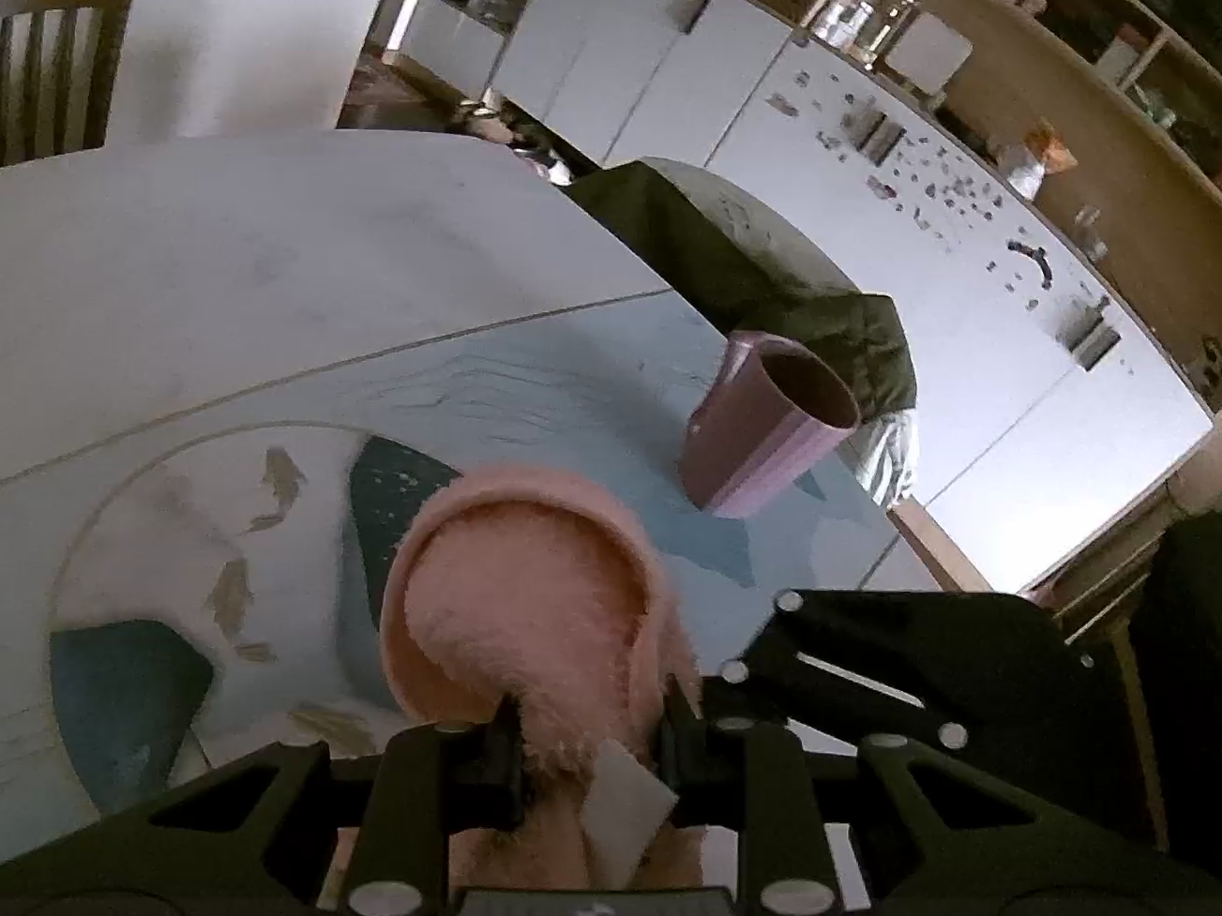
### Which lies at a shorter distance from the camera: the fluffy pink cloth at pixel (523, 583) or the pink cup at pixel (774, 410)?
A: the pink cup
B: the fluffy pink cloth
B

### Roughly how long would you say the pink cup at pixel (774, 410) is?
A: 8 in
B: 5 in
B

